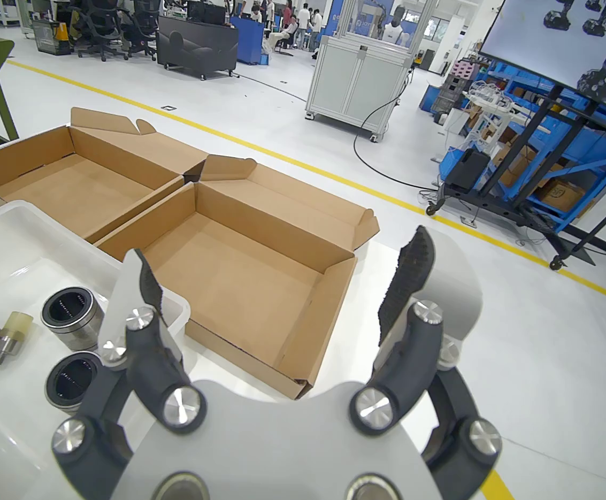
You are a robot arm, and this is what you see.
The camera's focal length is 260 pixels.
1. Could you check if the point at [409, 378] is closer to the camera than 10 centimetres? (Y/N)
Y
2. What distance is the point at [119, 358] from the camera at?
around 7.6 centimetres
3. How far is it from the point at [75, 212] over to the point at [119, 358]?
around 51.2 centimetres
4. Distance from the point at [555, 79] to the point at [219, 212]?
around 196.3 centimetres
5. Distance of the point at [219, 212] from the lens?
around 48.0 centimetres
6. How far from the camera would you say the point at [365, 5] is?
around 242.9 centimetres
